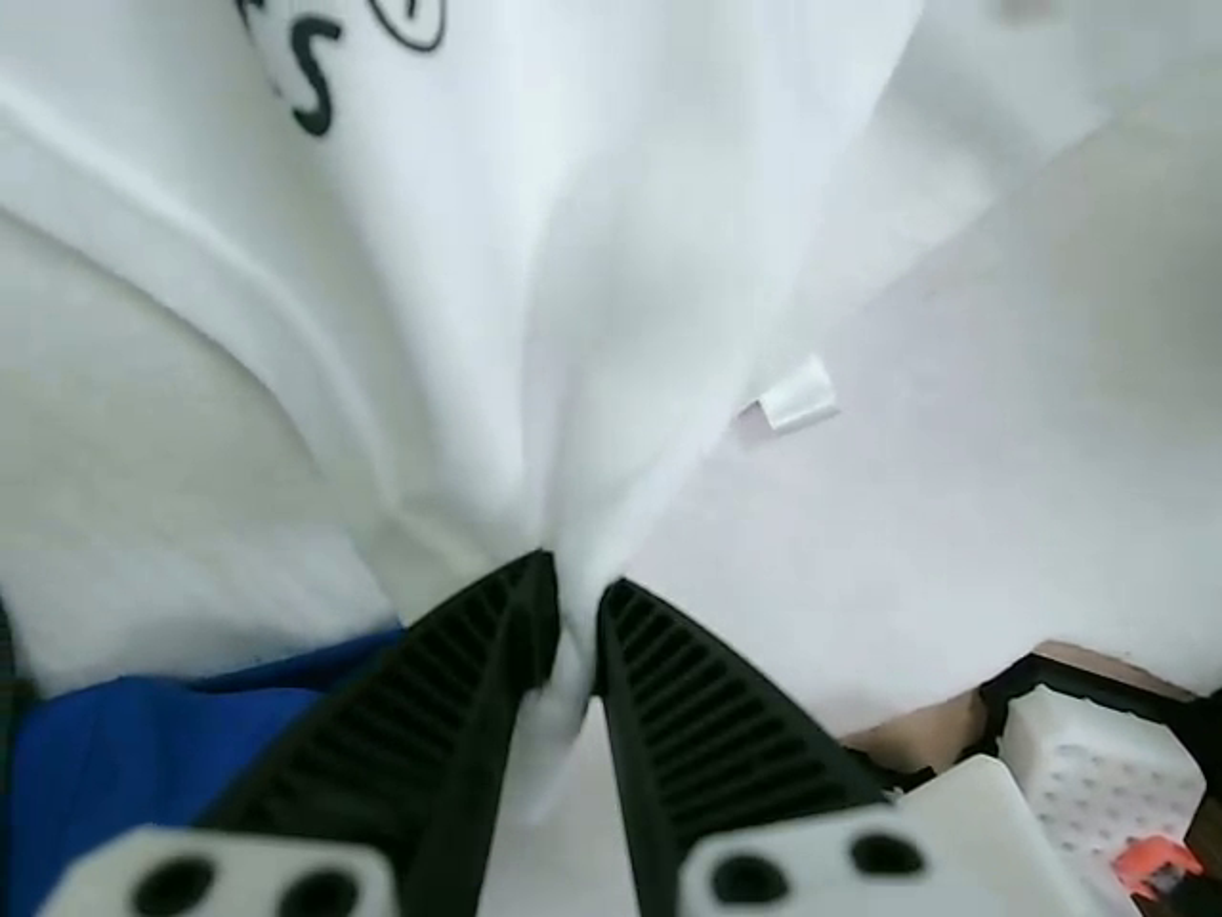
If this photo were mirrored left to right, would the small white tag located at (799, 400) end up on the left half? yes
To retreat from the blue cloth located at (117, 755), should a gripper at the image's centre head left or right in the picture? right
